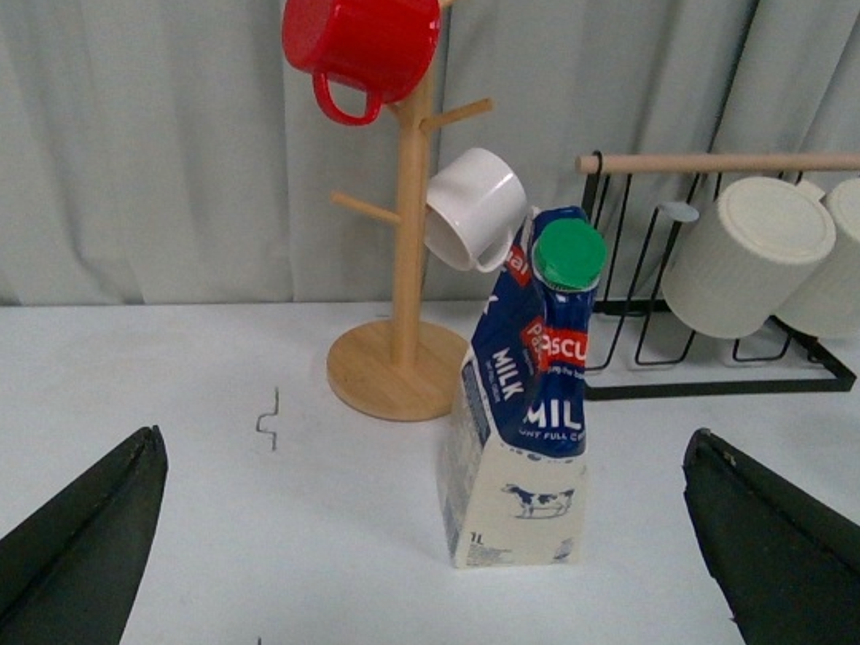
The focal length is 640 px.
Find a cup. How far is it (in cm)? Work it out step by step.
Position in the image: (360, 26)
Opposite edges: (283, 18), (427, 66)
Size in the image = sqrt((427 - 283)**2 + (66 - 18)**2) = 152 px
Physical size ~ 8.6 cm
Depth = focal length * physical size / size in the image = 640 * 8.6 / 152 = 36.2 cm
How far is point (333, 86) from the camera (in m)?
0.412
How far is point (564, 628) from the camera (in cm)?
33.7
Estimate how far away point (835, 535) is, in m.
0.075
